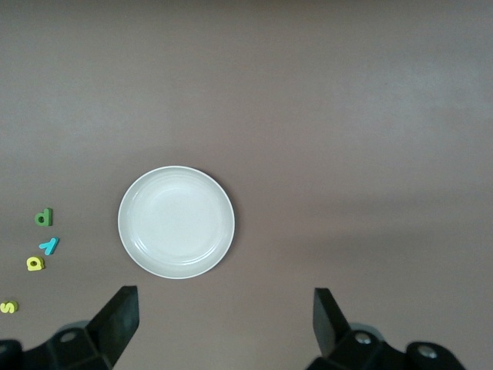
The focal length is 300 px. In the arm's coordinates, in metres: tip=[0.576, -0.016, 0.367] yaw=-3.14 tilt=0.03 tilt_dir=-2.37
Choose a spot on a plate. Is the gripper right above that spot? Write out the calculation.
Plate: at (175, 213)
Going straight down, the gripper lands at: (236, 199)
Error right in the picture ≈ -0.109 m
Error up in the picture ≈ -0.023 m
Picture right, in the arm's axes = (cos(yaw), sin(yaw)) = (cos(-3.14), sin(-3.14)) = (-1.000, -0.002)
Picture up, in the arm's axes = (-sin(yaw), cos(yaw)) = (0.002, -1.000)
Move = error right × picture right + error up × picture up = -0.109 × (-1.000, -0.002) + (-0.023) × (0.002, -1.000) = (0.109, 0.023) m
Goal = tip + move = (0.576, -0.016) + (0.109, 0.023) = (0.685, 0.007) m
Distance to move = √(0.109² + 0.023²) = 0.111 m
Lined up (within 0.02 m)? 0.111 ≥ 0.02, so no
